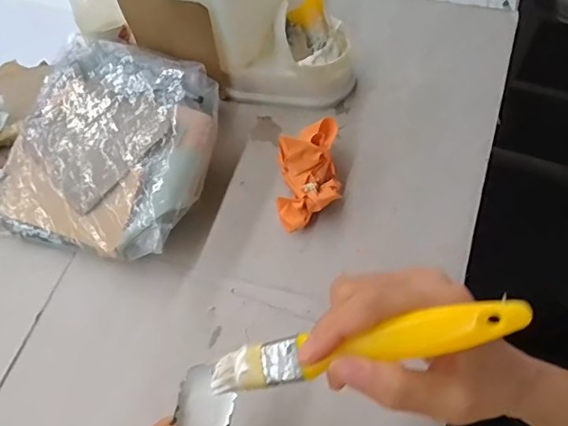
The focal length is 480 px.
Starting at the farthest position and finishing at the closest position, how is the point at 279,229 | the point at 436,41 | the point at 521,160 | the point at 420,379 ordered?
the point at 521,160 > the point at 436,41 > the point at 279,229 > the point at 420,379

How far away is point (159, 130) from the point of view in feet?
1.520

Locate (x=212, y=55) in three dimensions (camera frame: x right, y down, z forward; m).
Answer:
(-0.076, -0.167, 0.508)

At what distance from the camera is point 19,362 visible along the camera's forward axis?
41.5 centimetres

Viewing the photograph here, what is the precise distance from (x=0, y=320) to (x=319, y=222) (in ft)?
1.030

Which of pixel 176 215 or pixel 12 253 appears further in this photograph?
pixel 12 253

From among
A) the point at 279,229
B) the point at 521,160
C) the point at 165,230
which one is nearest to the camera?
the point at 165,230

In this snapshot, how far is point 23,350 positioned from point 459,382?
370 mm

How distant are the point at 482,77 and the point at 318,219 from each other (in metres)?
0.252

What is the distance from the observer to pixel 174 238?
1.526ft

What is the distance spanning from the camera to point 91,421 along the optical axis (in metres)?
0.395

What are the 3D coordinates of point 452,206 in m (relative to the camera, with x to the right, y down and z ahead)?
(0.163, -0.006, 0.462)

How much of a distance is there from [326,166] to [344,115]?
108 mm

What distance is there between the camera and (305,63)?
1.631ft

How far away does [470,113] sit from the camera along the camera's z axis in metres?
0.522

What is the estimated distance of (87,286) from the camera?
1.441 ft

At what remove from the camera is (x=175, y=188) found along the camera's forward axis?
438 mm

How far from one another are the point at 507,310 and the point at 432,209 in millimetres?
276

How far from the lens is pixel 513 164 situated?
113.9cm

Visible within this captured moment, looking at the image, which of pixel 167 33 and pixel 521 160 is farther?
pixel 521 160

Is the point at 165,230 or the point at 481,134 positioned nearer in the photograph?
the point at 165,230

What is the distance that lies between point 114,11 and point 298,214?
1.055 ft

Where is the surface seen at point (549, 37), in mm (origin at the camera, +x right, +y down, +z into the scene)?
(740, -490, 1334)
